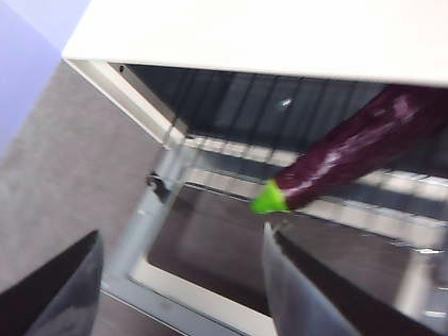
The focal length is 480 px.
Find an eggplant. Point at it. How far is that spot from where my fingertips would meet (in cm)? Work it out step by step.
Where the fingertips would meet: at (186, 241), depth ≈ 13.4 cm
Eggplant: at (404, 114), depth ≈ 29.9 cm
Forward = object depth − fingertip depth = 29.9 − 13.4 = 16.5 cm
Right of the fingertips ≈ 13.5 cm
Down from the fingertips ≈ -4.8 cm
Total distance = √(forward² + right² + down²) = √(16.5² + 13.5² + (-4.8)²) = 21.9 cm
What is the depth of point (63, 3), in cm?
112.0
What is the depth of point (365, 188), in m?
0.372
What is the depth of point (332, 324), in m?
0.085
